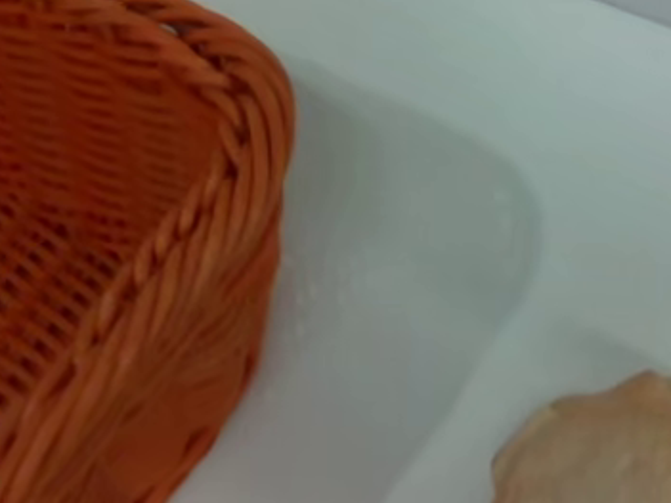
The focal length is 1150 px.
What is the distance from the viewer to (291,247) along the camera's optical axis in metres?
0.311

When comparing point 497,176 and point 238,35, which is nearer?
point 238,35

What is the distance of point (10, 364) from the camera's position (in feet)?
1.007

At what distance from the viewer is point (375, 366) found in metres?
0.285

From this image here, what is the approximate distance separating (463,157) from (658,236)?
5.7cm

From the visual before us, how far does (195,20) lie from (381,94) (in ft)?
0.333

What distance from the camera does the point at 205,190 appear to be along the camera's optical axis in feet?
0.681

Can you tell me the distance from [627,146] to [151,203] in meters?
0.121

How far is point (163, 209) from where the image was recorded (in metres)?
0.287

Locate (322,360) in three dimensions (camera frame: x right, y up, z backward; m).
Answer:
(-0.003, -0.027, -0.290)

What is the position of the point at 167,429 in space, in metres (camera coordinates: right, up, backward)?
(-0.035, -0.037, -0.247)

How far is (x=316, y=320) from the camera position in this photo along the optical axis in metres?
0.297

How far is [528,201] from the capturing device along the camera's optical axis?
29.4 cm

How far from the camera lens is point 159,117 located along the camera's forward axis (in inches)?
10.11

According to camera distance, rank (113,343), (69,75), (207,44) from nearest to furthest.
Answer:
(113,343), (207,44), (69,75)

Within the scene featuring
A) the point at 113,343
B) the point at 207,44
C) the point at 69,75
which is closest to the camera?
the point at 113,343

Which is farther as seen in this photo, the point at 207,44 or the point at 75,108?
the point at 75,108

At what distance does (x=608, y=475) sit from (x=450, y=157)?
0.112 m

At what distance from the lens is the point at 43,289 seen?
1.038 feet

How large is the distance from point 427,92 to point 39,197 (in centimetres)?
11.3

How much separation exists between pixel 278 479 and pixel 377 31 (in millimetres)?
137

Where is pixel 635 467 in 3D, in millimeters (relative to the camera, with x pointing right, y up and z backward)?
(57, -41, -222)
